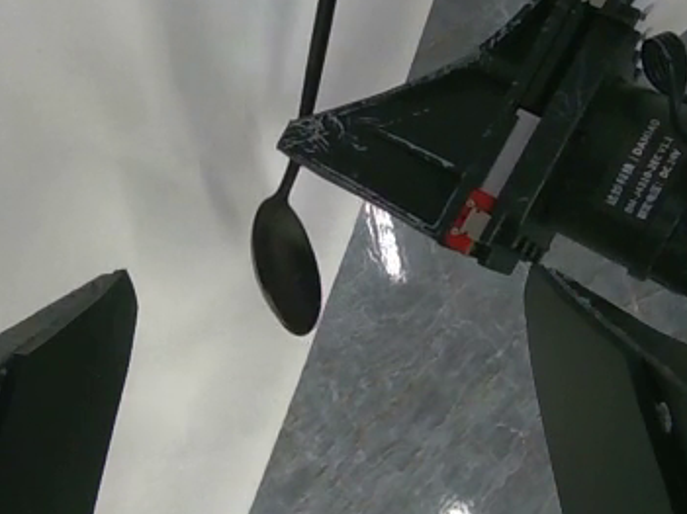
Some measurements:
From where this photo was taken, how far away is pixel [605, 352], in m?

0.105 metres

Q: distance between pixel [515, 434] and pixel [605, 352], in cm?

36.4 centimetres

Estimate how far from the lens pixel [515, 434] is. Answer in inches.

17.8 inches

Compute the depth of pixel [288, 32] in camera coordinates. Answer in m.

0.348 metres

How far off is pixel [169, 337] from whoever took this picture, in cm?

33.0 centimetres

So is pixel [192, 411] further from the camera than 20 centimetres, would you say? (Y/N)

Y

